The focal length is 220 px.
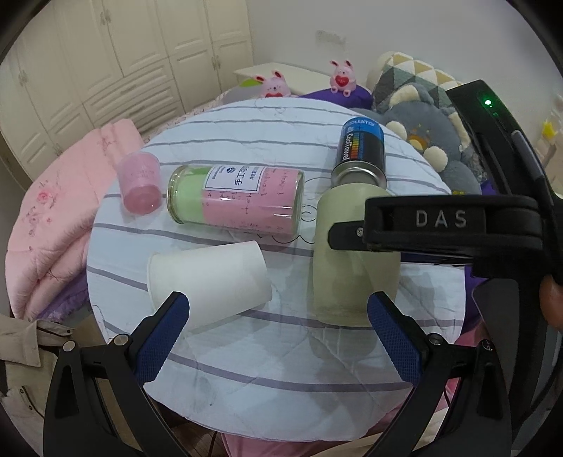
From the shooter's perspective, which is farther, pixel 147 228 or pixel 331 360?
pixel 147 228

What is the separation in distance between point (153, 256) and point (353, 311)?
15.4 cm

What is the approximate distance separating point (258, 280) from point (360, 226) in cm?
8.0

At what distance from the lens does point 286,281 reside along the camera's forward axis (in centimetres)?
19.7

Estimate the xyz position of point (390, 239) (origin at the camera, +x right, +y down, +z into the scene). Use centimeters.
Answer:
(4.3, 0.3, 7.5)

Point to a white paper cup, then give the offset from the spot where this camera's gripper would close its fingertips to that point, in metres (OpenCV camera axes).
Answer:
(208, 278), offset (-0.047, -0.002, 0.012)

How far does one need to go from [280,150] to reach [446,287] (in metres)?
0.28

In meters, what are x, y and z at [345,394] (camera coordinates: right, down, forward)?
(0.055, 0.130, 0.130)

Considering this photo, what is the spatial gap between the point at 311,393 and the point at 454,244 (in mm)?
149

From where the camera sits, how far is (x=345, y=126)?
26.2 centimetres

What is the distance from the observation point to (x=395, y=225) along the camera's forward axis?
0.256 feet

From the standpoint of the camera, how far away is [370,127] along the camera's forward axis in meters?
0.24

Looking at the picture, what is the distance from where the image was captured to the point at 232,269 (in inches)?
5.89

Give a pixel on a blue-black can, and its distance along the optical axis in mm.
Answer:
[362,151], 208 mm

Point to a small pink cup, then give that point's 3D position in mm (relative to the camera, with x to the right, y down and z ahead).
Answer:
(139, 183), at (-169, -59, 224)

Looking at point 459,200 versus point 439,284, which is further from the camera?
point 439,284

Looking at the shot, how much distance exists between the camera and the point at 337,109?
14.95 inches

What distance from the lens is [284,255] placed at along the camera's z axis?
0.696 ft

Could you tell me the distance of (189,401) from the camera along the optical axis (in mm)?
133

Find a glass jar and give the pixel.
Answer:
[236,199]
